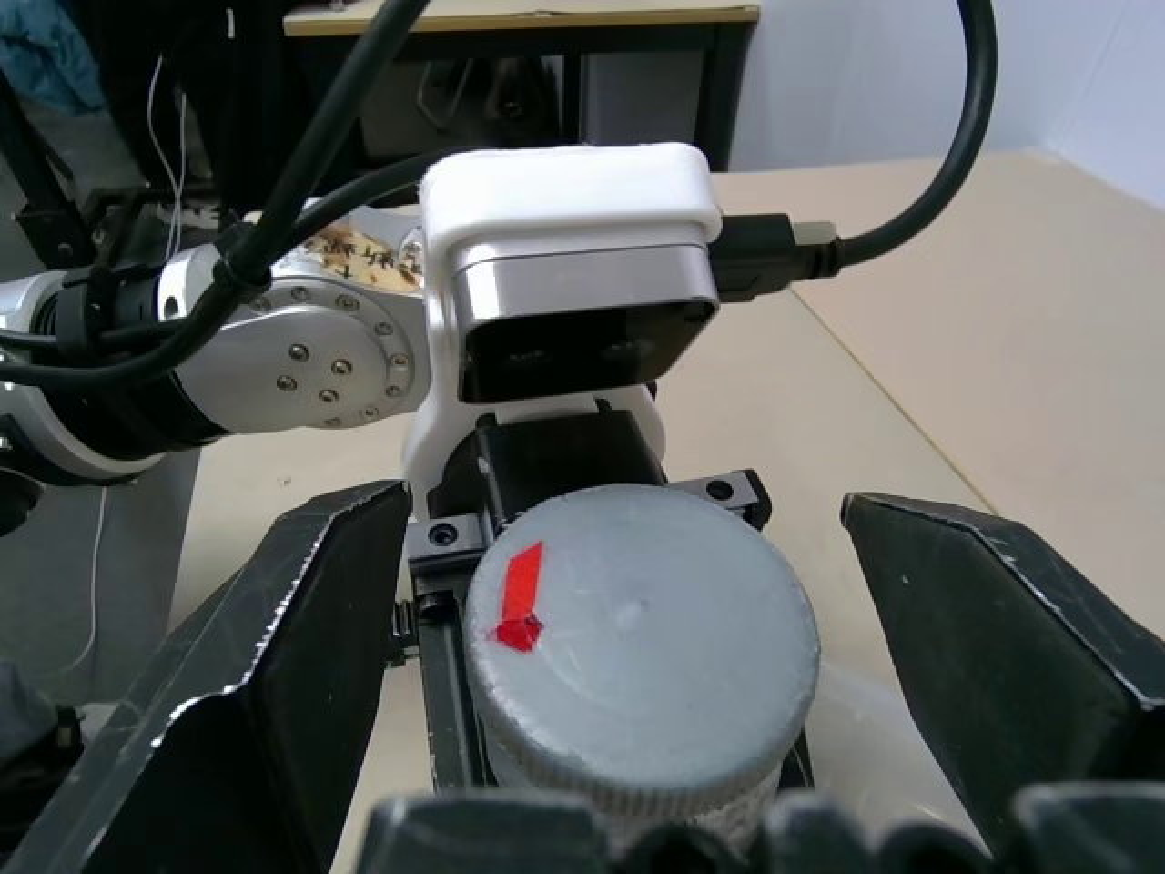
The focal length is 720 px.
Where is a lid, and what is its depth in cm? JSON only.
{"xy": [638, 627], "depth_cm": 9.5}
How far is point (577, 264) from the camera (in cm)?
10.4
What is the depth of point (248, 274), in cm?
13.0
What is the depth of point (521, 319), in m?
0.10
